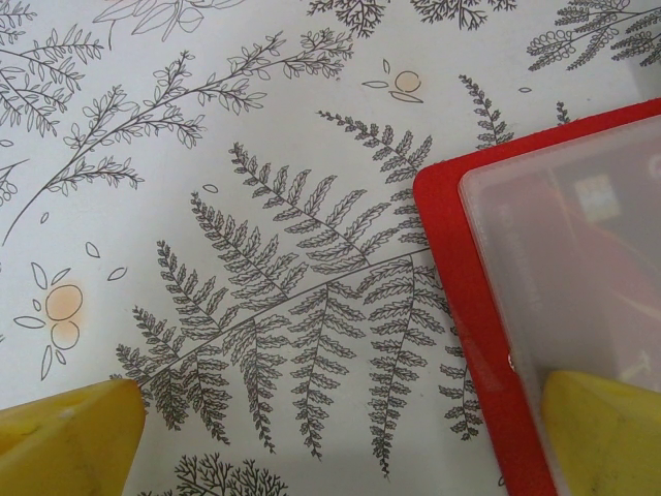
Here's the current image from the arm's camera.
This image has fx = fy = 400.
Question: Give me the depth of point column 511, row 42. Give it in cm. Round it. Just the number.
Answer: 12

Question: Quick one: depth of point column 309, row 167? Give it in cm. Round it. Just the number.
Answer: 12

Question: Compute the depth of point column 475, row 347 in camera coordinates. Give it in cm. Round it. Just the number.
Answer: 10

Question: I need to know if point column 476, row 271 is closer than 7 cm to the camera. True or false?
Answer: false

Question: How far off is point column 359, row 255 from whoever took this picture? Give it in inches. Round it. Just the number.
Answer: 4

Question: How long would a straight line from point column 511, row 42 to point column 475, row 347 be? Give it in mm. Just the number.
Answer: 89

